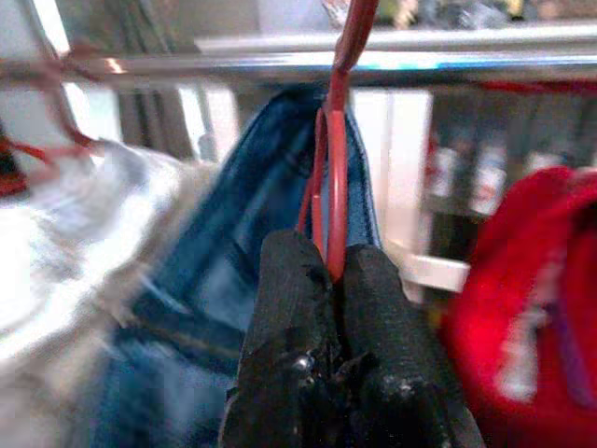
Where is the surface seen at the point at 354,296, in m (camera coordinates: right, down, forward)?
(0.010, 0.014, 0.071)

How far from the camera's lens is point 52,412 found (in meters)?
0.23

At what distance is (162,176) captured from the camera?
0.29m

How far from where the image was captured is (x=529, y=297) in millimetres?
243

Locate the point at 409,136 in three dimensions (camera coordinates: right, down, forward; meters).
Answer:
(0.196, -0.149, 0.677)

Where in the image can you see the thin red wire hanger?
[338,167]

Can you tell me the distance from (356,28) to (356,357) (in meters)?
0.07

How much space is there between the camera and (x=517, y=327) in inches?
9.83

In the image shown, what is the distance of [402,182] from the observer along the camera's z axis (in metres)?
0.71

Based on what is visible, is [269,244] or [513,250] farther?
[513,250]

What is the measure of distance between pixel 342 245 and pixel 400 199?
2.213 feet

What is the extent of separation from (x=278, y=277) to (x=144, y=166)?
0.781 feet

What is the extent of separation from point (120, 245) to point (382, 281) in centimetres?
23.1

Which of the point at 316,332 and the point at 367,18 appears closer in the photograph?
the point at 316,332

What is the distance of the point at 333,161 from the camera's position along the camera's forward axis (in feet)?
0.28

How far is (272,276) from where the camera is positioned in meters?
0.07

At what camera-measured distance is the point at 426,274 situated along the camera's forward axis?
30.67 inches

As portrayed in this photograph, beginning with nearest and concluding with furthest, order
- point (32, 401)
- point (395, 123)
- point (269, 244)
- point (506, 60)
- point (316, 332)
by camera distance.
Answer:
point (316, 332) → point (269, 244) → point (506, 60) → point (32, 401) → point (395, 123)
